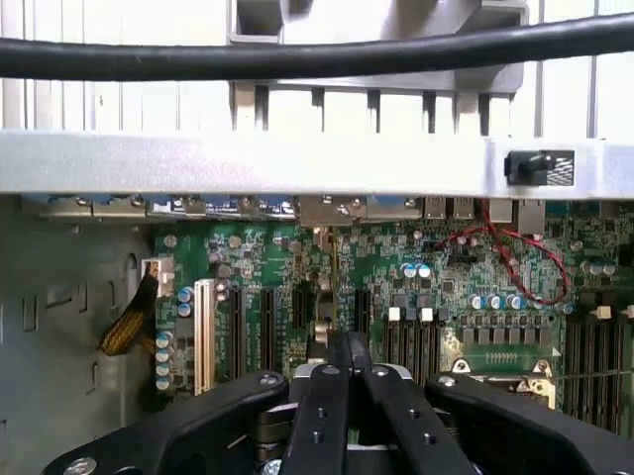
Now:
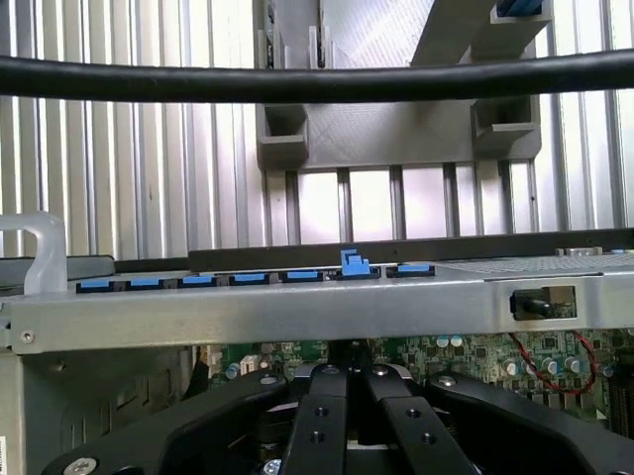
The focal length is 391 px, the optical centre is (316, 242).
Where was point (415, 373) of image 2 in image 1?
[380, 306]
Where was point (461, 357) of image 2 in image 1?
[427, 290]
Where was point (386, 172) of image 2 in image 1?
[364, 95]
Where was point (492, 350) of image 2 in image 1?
[459, 285]
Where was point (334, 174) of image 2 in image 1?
[308, 93]
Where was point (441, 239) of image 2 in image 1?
hidden
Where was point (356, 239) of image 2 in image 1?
hidden
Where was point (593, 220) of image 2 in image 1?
hidden
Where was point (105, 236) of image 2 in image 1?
hidden
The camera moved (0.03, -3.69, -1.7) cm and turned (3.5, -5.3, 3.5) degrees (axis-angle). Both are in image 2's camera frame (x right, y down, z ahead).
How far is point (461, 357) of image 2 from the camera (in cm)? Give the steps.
Same point in image 1: (427, 290)
Lens distortion: small
Corrected for the turn = (427, 290) rotated by (-3.5, 5.3, -3.5) degrees = (472, 308)
Shift in y = 308 - 357 = -49 px
Pixels from centre = 308 - 242 = 66 px
Depth = (focal length * move down - pixels from centre * move ahead) / shift = (391 * (-3.69) - 66 * (-1.7)) / (-49) = (-1442.79 - (-112.2)) / (-49) = -1330.59 / (-49) = 27.2 cm
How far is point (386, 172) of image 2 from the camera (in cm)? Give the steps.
Same point in image 1: (364, 95)
Lens distortion: small
Corrected for the turn = (364, 95) rotated by (-3.5, 5.3, -3.5) degrees = (391, 116)
Shift in y = 116 - 172 = -56 px
Pixels from centre = 116 - 242 = -126 px
Depth = (focal length * move down - pixels from centre * move ahead) / shift = (391 * (-3.69) - (-126) * (-1.7)) / (-56) = (-1442.79 - 214.2) / (-56) = -1656.99 / (-56) = 29.6 cm
